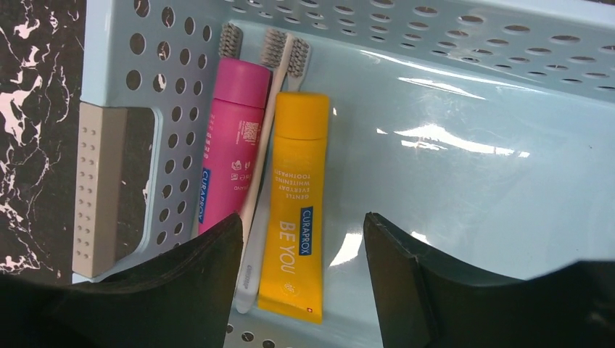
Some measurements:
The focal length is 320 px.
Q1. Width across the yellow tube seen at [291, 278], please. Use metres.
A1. 0.03 m, roughly.

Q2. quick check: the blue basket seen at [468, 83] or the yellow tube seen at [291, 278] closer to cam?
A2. The closer one is the blue basket.

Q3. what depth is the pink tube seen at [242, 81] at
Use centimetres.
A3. It's about 16 cm away.

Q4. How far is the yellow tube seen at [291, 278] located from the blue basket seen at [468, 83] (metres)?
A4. Approximately 0.15 m.

